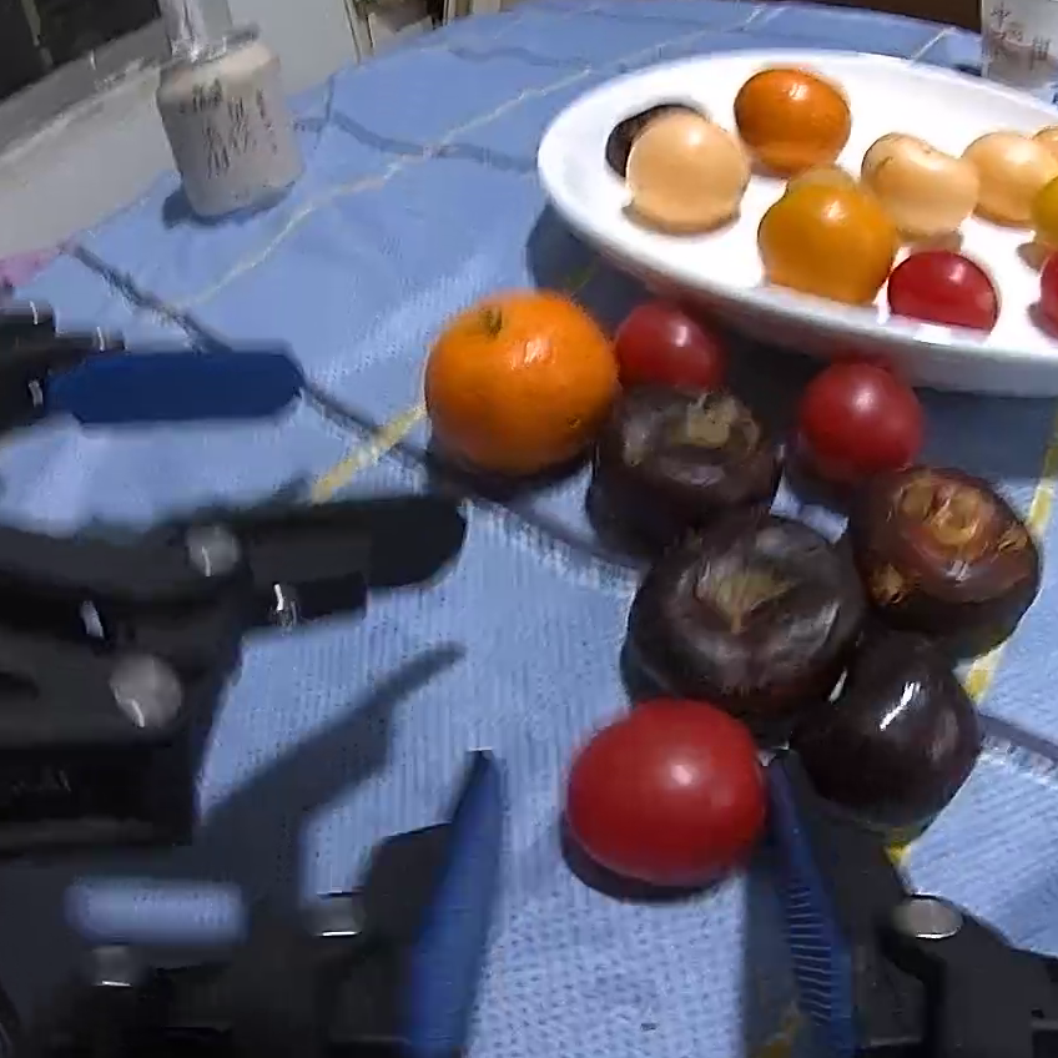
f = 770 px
Consider two statements: the red cherry tomato located at (663,800) is to the right of the paper cup, and the red cherry tomato located at (663,800) is to the left of the paper cup. Which statement fails, the first claim or the second claim?
the first claim
The arm must reach the small red tomato located at (946,288), starting from the red cherry tomato located at (663,800); which direction across the image is that, right or left?
right
In OpenGL-style texture coordinates with v = 0 at the bottom of the image, which has the smaller v, the red cherry tomato located at (663,800) or the paper cup?
the red cherry tomato
Applying a synthetic depth-of-field filter focused right near the lens, which would lose more detail, the red cherry tomato located at (663,800) or the paper cup?
the paper cup
Suppose a cable pulls the paper cup and the small red tomato located at (946,288) toward the lens at the same speed. Does the paper cup arrive first?
no
